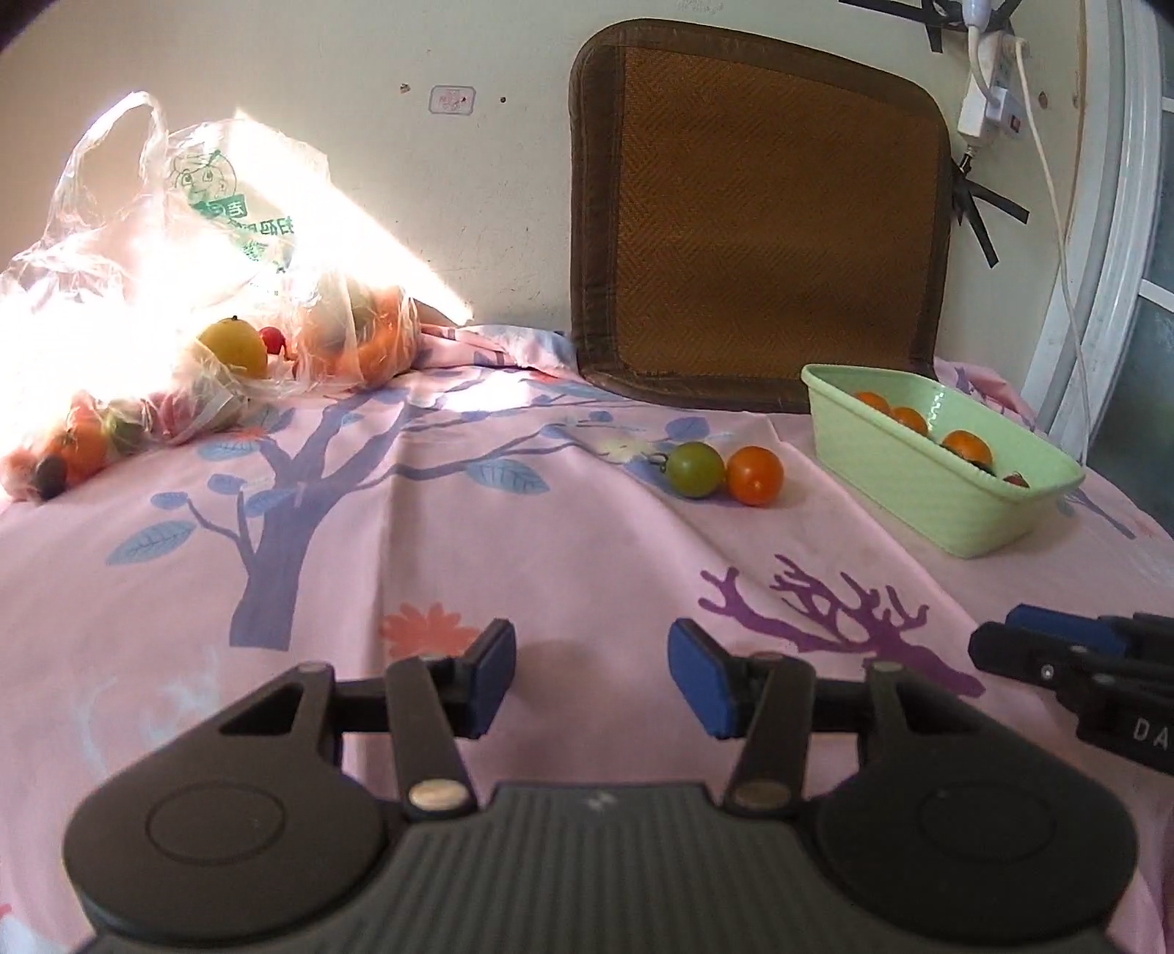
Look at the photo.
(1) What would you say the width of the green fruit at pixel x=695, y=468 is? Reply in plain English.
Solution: The width across the green fruit at pixel x=695, y=468 works out to 2.7 cm.
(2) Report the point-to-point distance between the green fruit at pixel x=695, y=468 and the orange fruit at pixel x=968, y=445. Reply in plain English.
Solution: The estimated distance from the orange fruit at pixel x=968, y=445 to the green fruit at pixel x=695, y=468 is 21.7 cm.
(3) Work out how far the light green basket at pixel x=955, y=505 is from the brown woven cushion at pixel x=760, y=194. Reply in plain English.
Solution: The distance of the light green basket at pixel x=955, y=505 from the brown woven cushion at pixel x=760, y=194 is about 30.4 cm.
